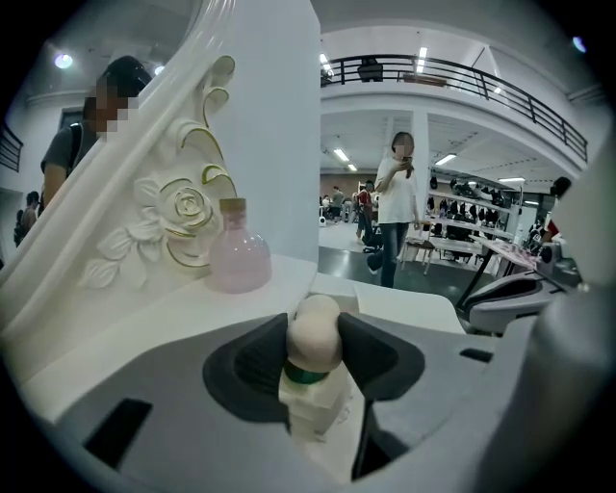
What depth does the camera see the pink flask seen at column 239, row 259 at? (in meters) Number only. 0.152
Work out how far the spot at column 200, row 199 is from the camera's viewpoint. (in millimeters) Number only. 142
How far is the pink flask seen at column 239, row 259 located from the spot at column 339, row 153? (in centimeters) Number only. 467.8
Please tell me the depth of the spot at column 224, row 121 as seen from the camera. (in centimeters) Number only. 16.9
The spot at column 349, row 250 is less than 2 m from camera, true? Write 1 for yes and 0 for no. 0
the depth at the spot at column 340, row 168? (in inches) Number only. 165.4
